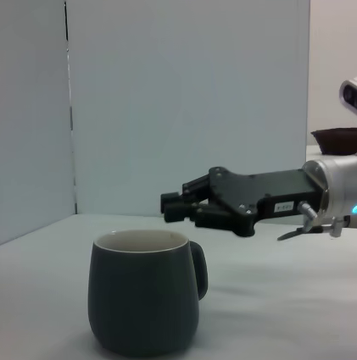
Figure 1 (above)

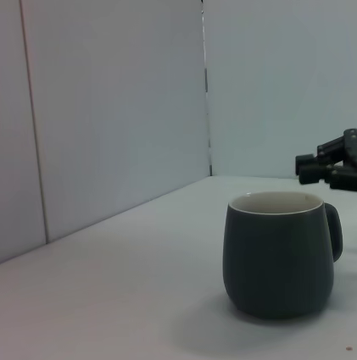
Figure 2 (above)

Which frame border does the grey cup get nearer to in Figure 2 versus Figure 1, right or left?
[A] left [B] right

[B]

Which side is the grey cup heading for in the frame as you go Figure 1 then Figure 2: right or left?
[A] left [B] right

[B]

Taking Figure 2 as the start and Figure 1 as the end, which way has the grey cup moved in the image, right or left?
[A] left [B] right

[A]

